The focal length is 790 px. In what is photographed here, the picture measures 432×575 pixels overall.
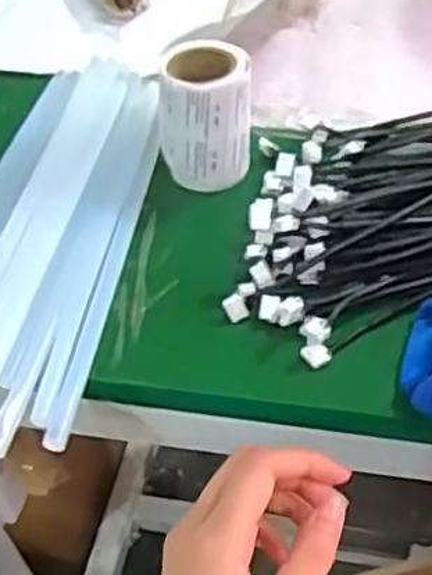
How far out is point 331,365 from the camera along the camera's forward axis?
438 mm

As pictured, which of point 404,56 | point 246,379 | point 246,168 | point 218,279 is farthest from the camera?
point 404,56

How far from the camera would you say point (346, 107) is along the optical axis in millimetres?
589

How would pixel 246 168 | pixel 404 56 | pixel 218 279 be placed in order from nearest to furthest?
pixel 218 279, pixel 246 168, pixel 404 56

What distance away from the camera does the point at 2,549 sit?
28.38 inches

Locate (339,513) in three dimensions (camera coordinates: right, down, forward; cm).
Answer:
(5.0, 9.1, 30.8)

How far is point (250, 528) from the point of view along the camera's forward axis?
0.291 meters

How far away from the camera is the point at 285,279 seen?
47.1cm

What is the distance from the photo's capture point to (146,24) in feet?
2.331

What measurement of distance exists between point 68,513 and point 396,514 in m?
0.515

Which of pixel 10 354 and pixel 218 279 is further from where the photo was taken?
pixel 218 279

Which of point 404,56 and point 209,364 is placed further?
point 404,56

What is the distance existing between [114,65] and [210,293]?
229mm

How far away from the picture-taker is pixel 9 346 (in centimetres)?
44.7

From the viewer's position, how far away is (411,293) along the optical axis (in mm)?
462

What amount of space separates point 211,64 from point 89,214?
0.123 m

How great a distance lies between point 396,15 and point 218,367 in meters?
0.357

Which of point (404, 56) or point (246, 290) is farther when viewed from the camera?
point (404, 56)

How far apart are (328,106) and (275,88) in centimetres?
4.2

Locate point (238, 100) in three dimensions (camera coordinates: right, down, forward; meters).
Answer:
(0.014, -0.111, 0.512)

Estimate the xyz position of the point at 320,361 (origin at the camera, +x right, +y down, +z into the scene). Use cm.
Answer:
(5.8, 4.1, 43.4)

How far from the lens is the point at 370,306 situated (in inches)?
18.12

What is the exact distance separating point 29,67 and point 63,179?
0.561ft
